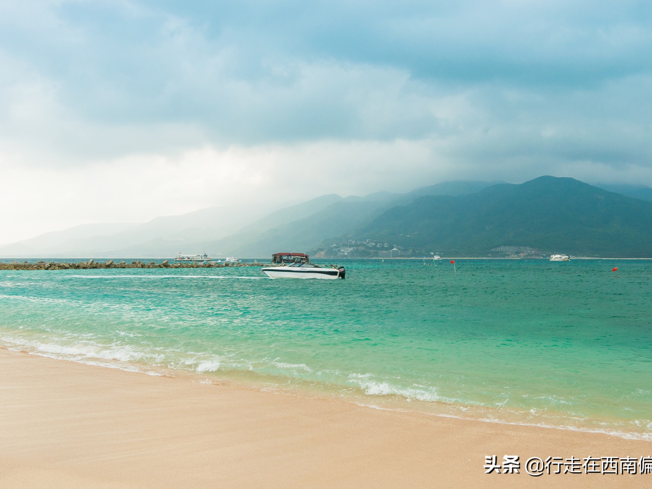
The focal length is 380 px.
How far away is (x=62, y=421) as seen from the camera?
578 centimetres

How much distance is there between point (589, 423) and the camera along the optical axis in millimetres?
6725

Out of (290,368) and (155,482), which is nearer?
(155,482)

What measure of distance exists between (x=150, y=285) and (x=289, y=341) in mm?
36395

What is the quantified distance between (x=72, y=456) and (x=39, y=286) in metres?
45.4

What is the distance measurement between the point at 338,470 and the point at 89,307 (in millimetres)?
22682

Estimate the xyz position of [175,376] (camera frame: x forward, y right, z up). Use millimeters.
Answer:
(9214, -3658, -3220)

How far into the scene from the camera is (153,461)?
14.8ft

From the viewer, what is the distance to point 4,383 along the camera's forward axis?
307 inches

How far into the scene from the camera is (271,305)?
2576 cm

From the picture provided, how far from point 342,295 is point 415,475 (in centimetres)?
3034

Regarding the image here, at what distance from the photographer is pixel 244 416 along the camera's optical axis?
630cm

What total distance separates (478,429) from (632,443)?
2.22m

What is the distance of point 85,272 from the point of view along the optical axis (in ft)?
248

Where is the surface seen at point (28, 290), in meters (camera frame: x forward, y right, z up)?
(34.83, -27.48, -4.33)

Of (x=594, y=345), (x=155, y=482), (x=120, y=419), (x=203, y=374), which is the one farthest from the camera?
(x=594, y=345)

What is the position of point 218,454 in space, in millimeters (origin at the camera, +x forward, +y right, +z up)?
(4768, -1351, -2648)

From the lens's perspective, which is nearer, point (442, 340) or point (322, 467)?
point (322, 467)

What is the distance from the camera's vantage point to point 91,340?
13.3 m

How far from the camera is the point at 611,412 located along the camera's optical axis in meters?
7.28

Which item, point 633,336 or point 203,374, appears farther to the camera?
point 633,336

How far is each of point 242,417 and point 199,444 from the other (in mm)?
1178

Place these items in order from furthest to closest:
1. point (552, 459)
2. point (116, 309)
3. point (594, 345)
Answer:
point (116, 309) → point (594, 345) → point (552, 459)
